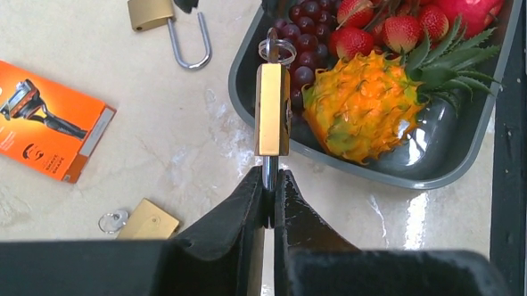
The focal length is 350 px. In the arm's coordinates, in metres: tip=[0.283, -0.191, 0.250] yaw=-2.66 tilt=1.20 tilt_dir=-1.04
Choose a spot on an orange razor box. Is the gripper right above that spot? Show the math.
Orange razor box: at (52, 124)
Going straight down, the gripper lands at: (271, 177)
Error right in the image ≈ -0.297 m
Error up in the image ≈ 0.108 m
Image right, in the arm's axes = (cos(yaw), sin(yaw)) = (cos(-2.66), sin(-2.66)) = (-0.886, -0.463)
Image up, in the arm's axes = (-sin(yaw), cos(yaw)) = (0.463, -0.886)
Move = error right × image right + error up × image up = -0.297 × (-0.886, -0.463) + 0.108 × (0.463, -0.886) = (0.313, 0.042) m
Target = tip + move = (0.283, -0.191) + (0.313, 0.042) = (0.596, -0.149) m
Distance to move = √(0.313² + 0.042²) = 0.316 m
Lined up (within 0.02 m)? 0.316 ≥ 0.02, so no
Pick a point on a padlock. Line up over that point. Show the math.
Padlock: at (152, 10)
Going straight down, the gripper lands at: (271, 177)
Error right in the image ≈ -0.198 m
Error up in the image ≈ 0.264 m
Image right, in the arm's axes = (cos(yaw), sin(yaw)) = (cos(-2.66), sin(-2.66)) = (-0.886, -0.463)
Image up, in the arm's axes = (-sin(yaw), cos(yaw)) = (0.463, -0.886)
Move = error right × image right + error up × image up = -0.198 × (-0.886, -0.463) + 0.264 × (0.463, -0.886) = (0.298, -0.142) m
Target = tip + move = (0.283, -0.191) + (0.298, -0.142) = (0.581, -0.333) m
Distance to move = √(0.298² + (-0.142)²) = 0.330 m
Lined up before moving (within 0.02 m)? 0.330 ≥ 0.02, so no
